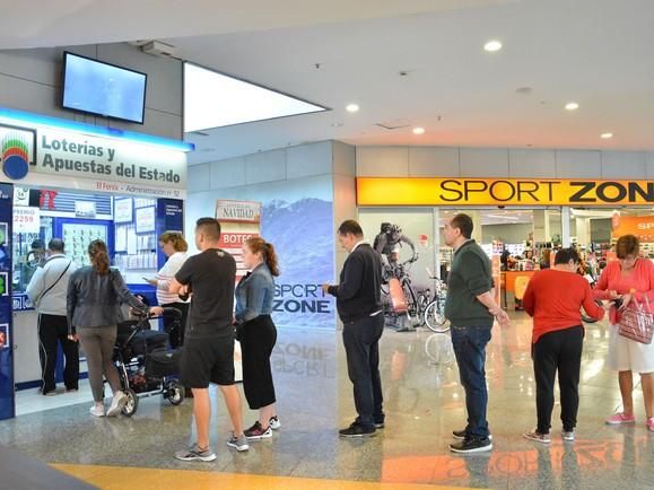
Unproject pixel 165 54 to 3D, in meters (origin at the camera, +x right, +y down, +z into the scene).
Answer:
(-1.77, -2.09, 6.21)

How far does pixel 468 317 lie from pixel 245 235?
3170mm

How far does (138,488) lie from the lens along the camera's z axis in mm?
3241

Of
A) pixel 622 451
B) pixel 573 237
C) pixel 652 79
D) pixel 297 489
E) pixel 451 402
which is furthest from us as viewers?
pixel 573 237

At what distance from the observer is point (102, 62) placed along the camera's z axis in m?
5.52

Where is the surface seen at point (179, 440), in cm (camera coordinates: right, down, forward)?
(-108, 143, 413)

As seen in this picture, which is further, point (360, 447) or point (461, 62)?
point (461, 62)

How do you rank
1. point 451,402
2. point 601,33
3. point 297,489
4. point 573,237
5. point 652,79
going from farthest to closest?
point 573,237, point 652,79, point 601,33, point 451,402, point 297,489

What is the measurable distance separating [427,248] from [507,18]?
6.88 m

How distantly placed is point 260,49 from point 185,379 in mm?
4225

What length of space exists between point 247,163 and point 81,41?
7.94 m

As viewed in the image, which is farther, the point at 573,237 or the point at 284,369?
the point at 573,237

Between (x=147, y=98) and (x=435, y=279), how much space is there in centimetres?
757

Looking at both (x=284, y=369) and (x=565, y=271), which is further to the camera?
(x=284, y=369)

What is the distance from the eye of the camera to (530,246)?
46.4 feet

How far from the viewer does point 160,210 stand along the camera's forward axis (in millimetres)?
6068

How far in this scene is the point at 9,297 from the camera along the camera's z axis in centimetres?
485

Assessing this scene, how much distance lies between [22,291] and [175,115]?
2.50 m

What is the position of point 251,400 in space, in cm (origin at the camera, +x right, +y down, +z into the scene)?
(-54, 112, 408)

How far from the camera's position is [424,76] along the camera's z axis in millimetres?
7593

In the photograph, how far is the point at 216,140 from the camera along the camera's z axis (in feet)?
36.1

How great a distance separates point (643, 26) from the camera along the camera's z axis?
20.3ft

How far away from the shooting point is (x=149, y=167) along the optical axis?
19.3ft
